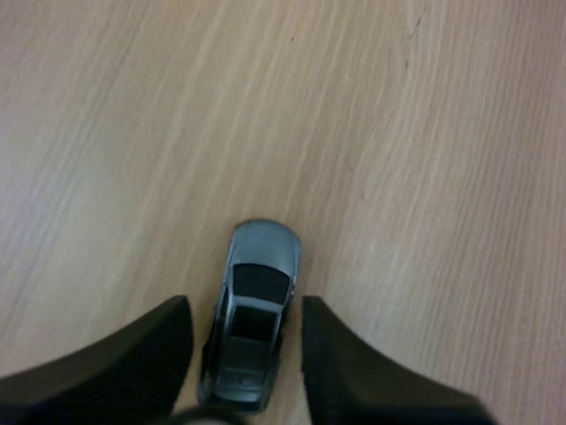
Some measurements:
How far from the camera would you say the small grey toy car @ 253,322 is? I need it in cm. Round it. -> 11
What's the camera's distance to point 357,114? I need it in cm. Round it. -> 15
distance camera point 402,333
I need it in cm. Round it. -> 14
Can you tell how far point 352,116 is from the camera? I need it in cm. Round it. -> 15
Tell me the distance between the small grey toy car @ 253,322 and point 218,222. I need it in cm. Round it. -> 4
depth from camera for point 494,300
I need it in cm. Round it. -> 14
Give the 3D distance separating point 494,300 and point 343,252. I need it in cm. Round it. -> 7
